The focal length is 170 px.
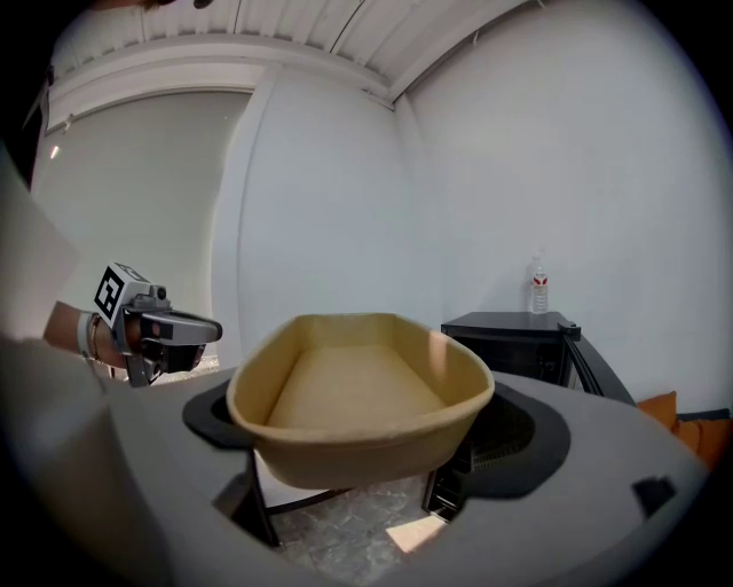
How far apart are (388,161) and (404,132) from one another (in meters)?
0.365

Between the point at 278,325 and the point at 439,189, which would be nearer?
the point at 278,325

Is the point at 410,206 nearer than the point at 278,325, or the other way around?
the point at 278,325

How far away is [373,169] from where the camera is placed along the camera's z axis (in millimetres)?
883

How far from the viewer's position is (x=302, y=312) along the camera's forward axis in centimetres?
65.7

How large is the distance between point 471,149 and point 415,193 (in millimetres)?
418

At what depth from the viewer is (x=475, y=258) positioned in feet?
2.491

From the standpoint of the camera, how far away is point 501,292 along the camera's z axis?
26.46 inches

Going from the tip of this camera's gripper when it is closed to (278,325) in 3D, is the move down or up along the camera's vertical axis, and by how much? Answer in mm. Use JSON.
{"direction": "down", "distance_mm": 77}

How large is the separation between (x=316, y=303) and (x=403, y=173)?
3.253 feet

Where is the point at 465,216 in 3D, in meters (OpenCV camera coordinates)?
(0.500, -0.380, 0.777)

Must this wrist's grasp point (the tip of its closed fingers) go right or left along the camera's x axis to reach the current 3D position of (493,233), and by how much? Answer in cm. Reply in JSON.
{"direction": "right", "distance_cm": 58.8}

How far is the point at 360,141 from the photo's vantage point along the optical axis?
84.6cm

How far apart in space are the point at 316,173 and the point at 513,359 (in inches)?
43.45

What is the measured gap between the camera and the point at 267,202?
59.6 cm

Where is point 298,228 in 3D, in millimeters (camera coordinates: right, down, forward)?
(-285, -254, 662)

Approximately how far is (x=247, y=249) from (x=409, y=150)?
117.6cm

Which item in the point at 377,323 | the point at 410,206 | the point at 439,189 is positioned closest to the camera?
the point at 377,323

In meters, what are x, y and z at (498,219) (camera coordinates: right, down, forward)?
(0.599, -0.325, 0.648)

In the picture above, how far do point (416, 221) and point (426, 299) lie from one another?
1.570 feet

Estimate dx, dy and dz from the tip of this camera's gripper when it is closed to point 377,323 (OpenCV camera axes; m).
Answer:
(0.017, -0.017, 0.079)

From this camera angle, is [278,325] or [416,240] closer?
[278,325]

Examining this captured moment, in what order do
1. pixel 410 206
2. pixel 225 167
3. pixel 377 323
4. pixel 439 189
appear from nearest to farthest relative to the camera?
pixel 377 323 < pixel 225 167 < pixel 439 189 < pixel 410 206

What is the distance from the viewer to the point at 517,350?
0.456m

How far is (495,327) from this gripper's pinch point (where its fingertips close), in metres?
0.474

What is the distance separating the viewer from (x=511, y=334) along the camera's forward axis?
37.1 centimetres

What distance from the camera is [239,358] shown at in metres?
0.512
